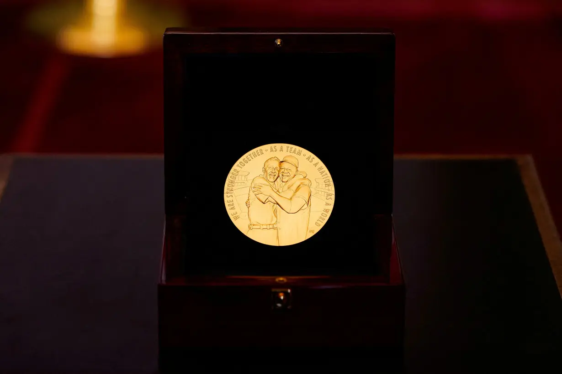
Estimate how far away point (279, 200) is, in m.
1.58
